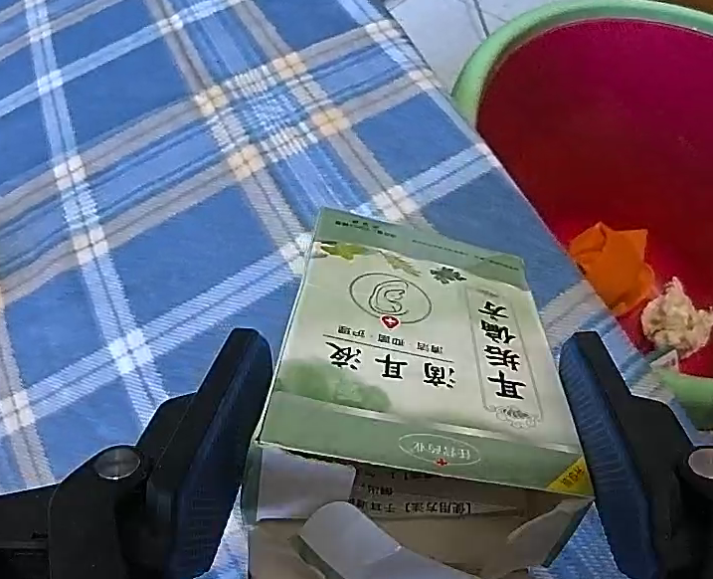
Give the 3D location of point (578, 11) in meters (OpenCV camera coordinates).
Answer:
(0.124, -0.154, 0.303)

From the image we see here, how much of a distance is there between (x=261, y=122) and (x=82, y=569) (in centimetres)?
20.3

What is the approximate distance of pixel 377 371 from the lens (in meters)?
0.11

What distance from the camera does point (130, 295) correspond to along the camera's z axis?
20.4cm

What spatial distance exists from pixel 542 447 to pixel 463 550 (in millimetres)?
23

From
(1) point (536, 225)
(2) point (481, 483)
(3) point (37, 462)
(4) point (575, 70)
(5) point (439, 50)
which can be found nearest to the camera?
(2) point (481, 483)

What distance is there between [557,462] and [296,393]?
4.5 cm

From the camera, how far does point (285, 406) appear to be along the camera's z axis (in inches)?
3.89

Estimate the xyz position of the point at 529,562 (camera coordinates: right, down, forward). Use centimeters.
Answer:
(3.0, 5.2, 10.3)

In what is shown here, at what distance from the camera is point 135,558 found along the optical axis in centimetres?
7.1

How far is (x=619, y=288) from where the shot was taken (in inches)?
17.69

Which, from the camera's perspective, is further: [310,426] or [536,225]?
[536,225]

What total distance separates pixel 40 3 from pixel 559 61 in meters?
0.31

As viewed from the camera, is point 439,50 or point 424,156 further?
point 439,50

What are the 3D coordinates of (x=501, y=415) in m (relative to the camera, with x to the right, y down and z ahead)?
(0.025, 0.023, 0.104)

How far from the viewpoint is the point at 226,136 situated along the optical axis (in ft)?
0.78

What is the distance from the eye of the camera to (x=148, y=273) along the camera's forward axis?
0.683 ft

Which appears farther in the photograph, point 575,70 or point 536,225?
point 575,70

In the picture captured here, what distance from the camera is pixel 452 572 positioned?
0.09 meters

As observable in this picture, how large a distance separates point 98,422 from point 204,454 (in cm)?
11.4

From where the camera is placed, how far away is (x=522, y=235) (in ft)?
0.68

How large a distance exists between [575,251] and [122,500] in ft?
1.46

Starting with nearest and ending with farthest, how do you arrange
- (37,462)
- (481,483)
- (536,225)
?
(481,483), (37,462), (536,225)
